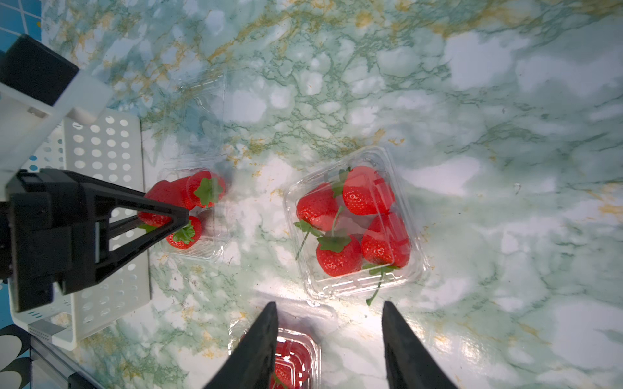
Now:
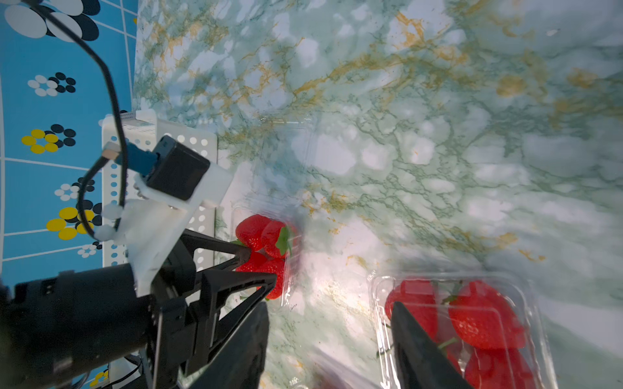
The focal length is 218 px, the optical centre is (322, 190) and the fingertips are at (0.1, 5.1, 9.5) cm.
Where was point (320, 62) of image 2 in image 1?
[227, 28]
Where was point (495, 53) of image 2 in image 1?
out of view
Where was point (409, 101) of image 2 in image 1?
[299, 46]
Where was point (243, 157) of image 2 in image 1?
[167, 132]
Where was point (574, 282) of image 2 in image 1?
[423, 151]
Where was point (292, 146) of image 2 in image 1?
[212, 108]
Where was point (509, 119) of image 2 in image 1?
[367, 43]
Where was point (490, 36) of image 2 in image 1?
out of view
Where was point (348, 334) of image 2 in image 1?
[280, 265]
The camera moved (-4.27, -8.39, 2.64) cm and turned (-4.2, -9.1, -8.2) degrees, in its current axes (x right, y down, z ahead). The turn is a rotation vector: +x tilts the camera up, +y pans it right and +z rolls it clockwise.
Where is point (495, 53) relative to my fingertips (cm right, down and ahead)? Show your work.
Same point in image 1: out of view, so can't triangulate
Depth by eye ≈ 15.7 cm
Right of the camera ≈ 12.5 cm
Down from the camera ≈ -9.3 cm
From the fingertips = (right, down, depth) − fingertips = (12.5, -9.3, 15.7) − (0.1, 5.1, 9.5) = (12.4, -14.4, 6.2) cm
Between the fingers? no
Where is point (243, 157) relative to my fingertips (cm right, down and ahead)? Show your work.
Same point in image 1: (167, 132)
Lens distortion: small
Without the rotation = (167, 132) rotated by (4.2, 9.1, 8.2) degrees = (221, 103)
Parallax in y = 103 − 157 = -54 px
Pixels from centre = 103 − 190 = -87 px
Depth = (focal length × move down − pixels from centre × move ahead) / parallax = (218 × (-8.39) − (-87) × 2.64) / (-54) = (-1829.02 − (-229.68)) / (-54) = -1599.34 / (-54) = 29.6 cm
Right of the camera ≈ -10.9 cm
Down from the camera ≈ -4.2 cm
From the fingertips = (right, down, depth) − fingertips = (-10.9, -4.2, 29.6) − (0.1, 5.1, 9.5) = (-11.0, -9.3, 20.1) cm
Between the fingers? no
